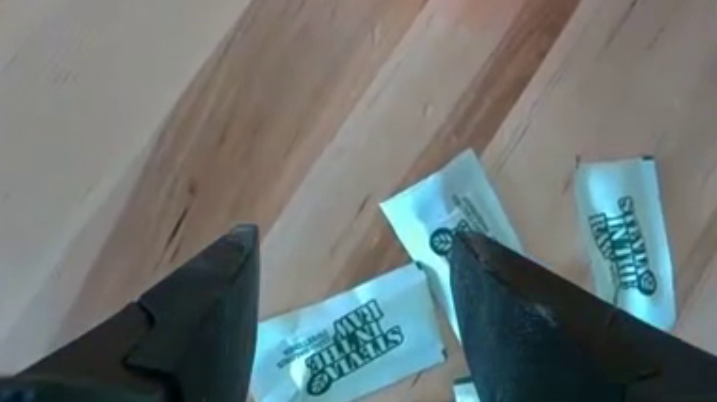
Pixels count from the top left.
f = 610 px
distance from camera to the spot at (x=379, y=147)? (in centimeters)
19.1 cm

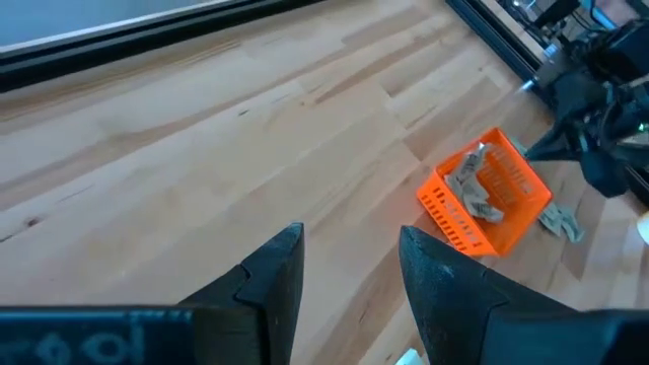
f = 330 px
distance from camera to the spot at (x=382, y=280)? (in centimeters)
32.9 cm

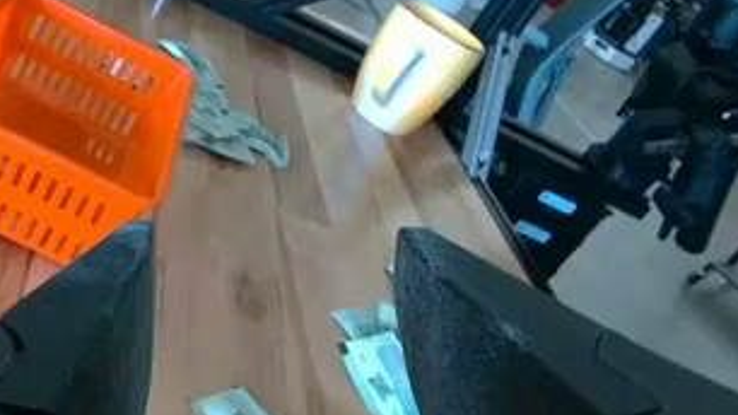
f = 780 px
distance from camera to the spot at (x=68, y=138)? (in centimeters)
40.3 cm

